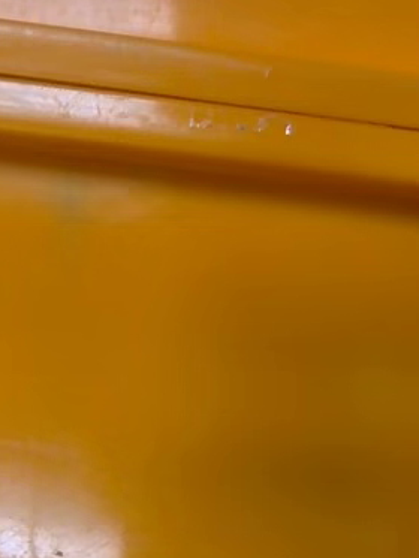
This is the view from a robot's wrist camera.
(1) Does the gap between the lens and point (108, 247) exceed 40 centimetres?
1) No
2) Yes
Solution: 1)
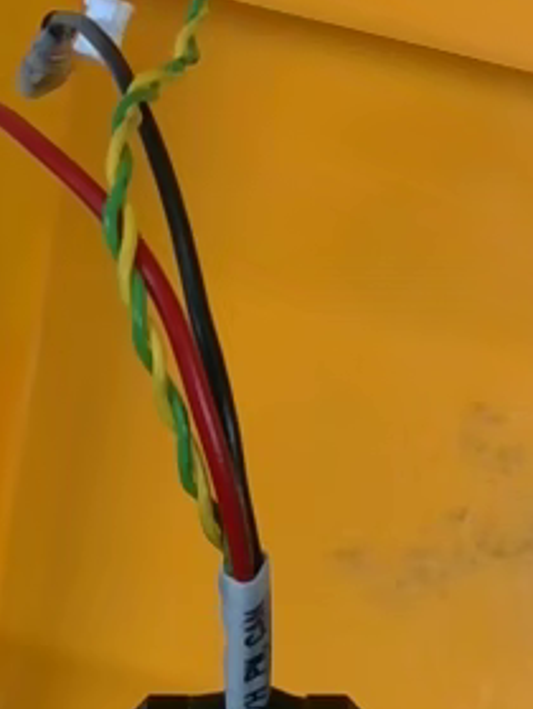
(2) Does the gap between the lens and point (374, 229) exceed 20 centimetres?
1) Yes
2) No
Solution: 1)
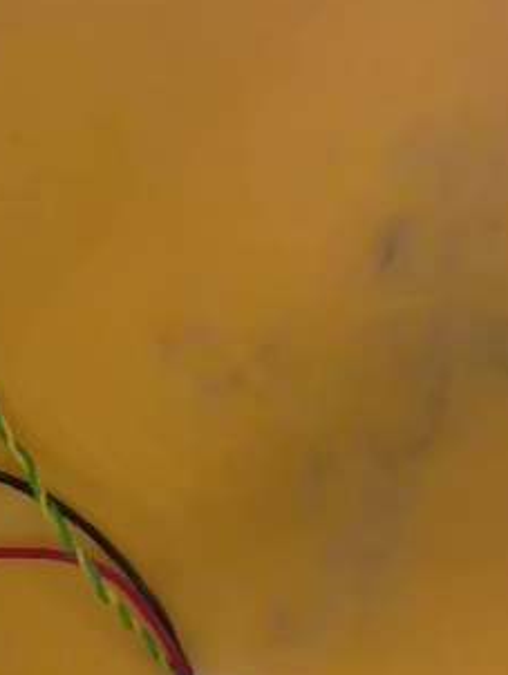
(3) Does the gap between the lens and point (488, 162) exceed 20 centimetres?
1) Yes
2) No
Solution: 2)
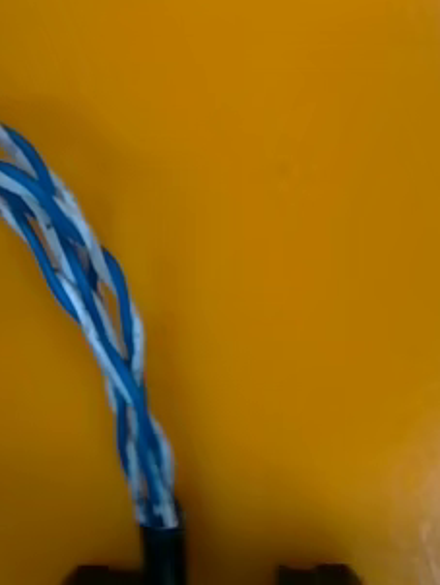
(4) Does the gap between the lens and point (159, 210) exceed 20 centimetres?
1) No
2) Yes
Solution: 1)
